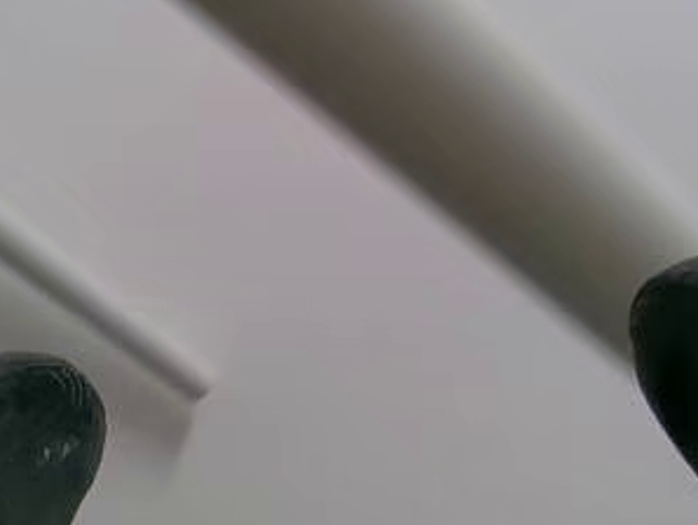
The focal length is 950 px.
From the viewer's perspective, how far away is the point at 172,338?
23.79 inches

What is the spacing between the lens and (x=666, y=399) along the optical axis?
0.312 ft

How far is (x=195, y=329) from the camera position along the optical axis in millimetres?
611

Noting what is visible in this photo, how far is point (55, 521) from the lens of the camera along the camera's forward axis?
0.08 meters

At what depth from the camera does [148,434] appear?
2.034 ft

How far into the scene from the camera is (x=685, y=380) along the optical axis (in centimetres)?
9.1

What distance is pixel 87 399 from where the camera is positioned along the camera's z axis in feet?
0.31
